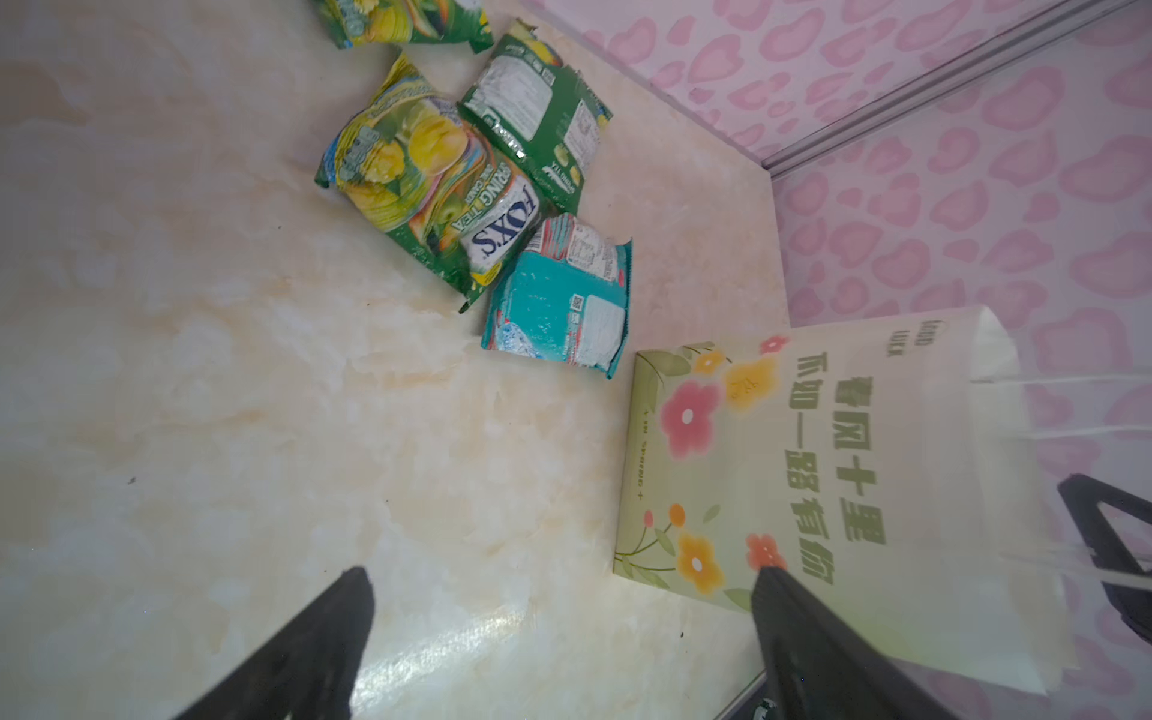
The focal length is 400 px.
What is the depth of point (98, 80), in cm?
20.6
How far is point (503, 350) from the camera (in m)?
0.334
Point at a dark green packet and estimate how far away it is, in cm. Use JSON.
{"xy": [530, 103], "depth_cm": 34.6}
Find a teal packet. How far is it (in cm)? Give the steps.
Location: (558, 313)
Edges: (549, 360), (581, 223)
Size in pixels = √((581 - 549)² + (360 - 223)²) = 141 px
Real size ≈ 11.4 cm
Distance from the camera = focal length × real size / size in pixels = 400 × 11.4 / 141 = 32.3 cm
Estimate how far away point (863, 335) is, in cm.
24.5
